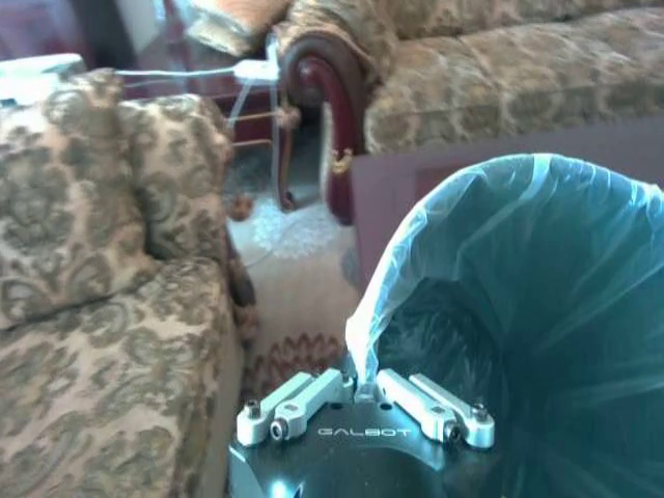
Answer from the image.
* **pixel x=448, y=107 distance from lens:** 1.274 m
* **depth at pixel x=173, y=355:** 0.700 m
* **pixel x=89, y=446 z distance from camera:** 0.595 m
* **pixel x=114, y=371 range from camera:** 0.679 m
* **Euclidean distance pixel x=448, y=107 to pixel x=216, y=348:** 1.036 m
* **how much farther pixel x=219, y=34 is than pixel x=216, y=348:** 0.757 m
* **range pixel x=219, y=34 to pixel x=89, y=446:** 1.367 m
